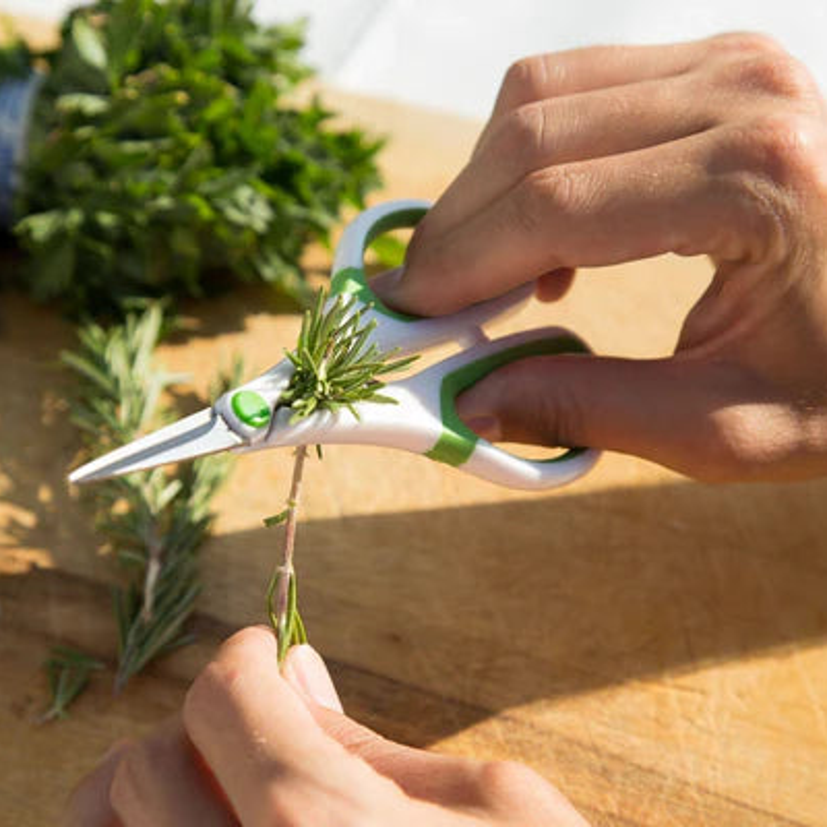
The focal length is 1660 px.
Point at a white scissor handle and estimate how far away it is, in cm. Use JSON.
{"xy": [397, 321], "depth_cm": 47.1}
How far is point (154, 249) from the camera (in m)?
0.557
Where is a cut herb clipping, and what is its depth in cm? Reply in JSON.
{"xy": [143, 499], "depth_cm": 49.1}
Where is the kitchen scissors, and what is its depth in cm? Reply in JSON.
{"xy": [408, 393], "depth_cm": 44.8}
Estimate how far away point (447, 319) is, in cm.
47.7
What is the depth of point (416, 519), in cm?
52.1
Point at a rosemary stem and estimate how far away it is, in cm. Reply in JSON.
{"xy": [290, 532], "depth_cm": 40.1}
